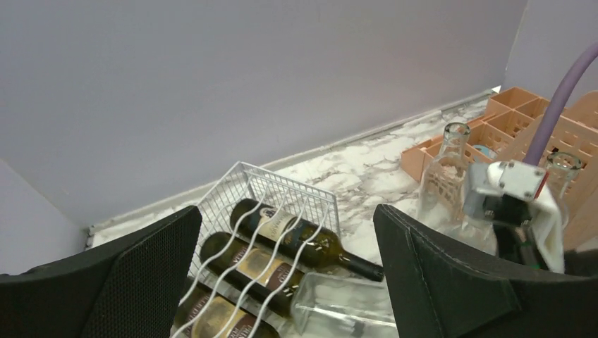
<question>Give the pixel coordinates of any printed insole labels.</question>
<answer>I can't spot any printed insole labels.</answer>
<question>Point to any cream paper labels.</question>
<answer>271,220</answer>
